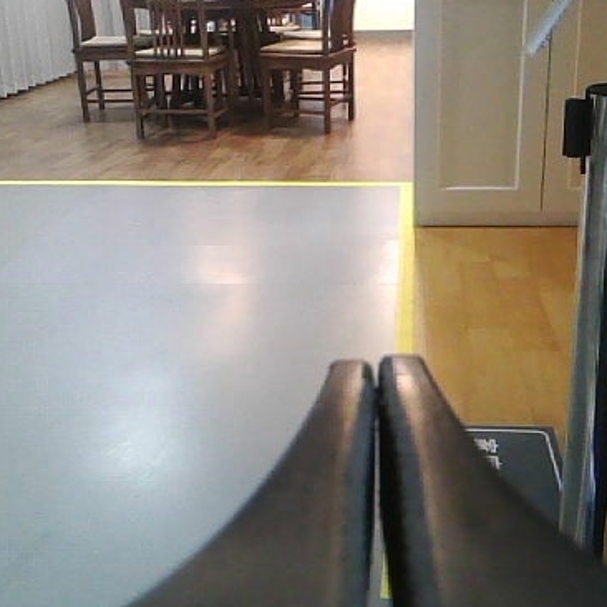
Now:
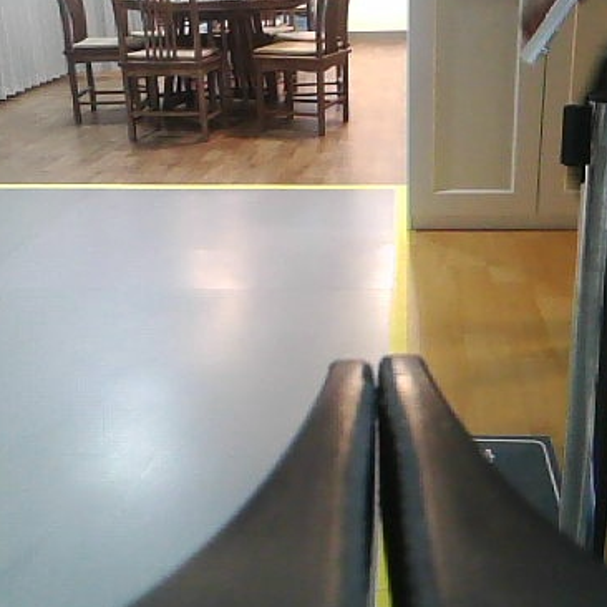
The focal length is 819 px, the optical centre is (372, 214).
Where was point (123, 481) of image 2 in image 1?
[134, 469]
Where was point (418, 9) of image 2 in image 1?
[423, 8]
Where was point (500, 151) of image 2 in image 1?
[504, 148]
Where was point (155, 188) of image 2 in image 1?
[162, 184]
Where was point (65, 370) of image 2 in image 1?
[76, 362]
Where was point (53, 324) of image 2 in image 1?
[64, 317]
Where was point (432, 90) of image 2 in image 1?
[436, 87]
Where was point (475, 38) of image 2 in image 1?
[479, 37]
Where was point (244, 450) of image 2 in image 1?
[252, 439]
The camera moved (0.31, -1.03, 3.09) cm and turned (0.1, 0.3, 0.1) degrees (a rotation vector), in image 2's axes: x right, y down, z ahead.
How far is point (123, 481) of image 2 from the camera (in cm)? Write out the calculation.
In image 1: (134, 469)
Lens distortion: small
Without the rotation = (134, 469) rotated by (-0.1, -0.3, -0.1) degrees = (130, 471)
Disparity in y = 471 − 481 = -10 px
Pixels from centre = 471 − 214 = 257 px
Depth = (focal length × move down − pixels from centre × move ahead) / disparity = (819 × (-1.03) − 257 × 3.09) / (-10) = (-843.57 − 794.13) / (-10) = -1637.7 / (-10) = 163.8 cm
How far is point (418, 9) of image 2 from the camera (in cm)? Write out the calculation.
In image 1: (423, 8)
Lens distortion: small
Without the rotation = (423, 8) rotated by (-0.1, -0.3, -0.1) degrees = (418, 9)
Disparity in x = 418 − 418 = 0 px, too small to triangulate
Depth ≈ 265.1 cm
